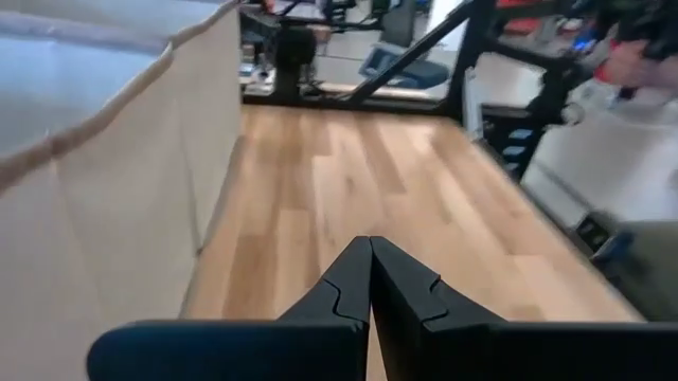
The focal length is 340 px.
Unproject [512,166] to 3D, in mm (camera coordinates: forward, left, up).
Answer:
(836, -418, 67)

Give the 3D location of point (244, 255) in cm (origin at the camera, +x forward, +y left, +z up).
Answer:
(35.3, 10.0, -6.3)

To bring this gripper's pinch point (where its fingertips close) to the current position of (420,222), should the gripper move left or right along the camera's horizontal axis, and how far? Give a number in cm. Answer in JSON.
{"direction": "right", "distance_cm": 8.9}

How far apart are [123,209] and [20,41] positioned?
14.9 cm

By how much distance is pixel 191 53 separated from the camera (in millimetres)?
269

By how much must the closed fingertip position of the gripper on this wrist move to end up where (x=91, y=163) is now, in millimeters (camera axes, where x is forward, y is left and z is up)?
(25, 109, 31)

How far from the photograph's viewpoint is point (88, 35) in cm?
21.9

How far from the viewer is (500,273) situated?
373 mm

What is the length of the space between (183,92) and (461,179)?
1.367 feet

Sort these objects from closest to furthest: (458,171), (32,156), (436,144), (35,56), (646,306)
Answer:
(32,156)
(35,56)
(646,306)
(458,171)
(436,144)

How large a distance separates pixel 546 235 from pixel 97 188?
1.562 ft

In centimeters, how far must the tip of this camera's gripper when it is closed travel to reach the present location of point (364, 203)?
34.7

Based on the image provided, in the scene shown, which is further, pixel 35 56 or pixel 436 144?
pixel 436 144

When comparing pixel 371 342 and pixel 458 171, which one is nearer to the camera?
pixel 371 342

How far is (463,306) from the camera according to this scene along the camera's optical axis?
0.206ft

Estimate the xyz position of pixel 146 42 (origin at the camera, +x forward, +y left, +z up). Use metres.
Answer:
(0.222, 0.127, 0.099)

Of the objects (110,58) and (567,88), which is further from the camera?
(567,88)

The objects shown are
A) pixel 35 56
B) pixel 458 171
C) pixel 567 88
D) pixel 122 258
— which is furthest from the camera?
pixel 567 88

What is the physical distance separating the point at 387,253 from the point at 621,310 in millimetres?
391

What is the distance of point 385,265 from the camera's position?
83 mm

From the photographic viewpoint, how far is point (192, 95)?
0.29 meters

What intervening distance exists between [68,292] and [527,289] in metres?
0.38

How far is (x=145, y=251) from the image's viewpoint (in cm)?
20.9

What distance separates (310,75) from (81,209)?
0.63m

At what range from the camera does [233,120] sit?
0.51 meters

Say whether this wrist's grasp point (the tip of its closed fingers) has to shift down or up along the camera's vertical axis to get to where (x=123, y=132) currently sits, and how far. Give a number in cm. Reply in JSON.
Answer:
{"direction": "up", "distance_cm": 4.8}

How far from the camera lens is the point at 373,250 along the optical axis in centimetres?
9.2
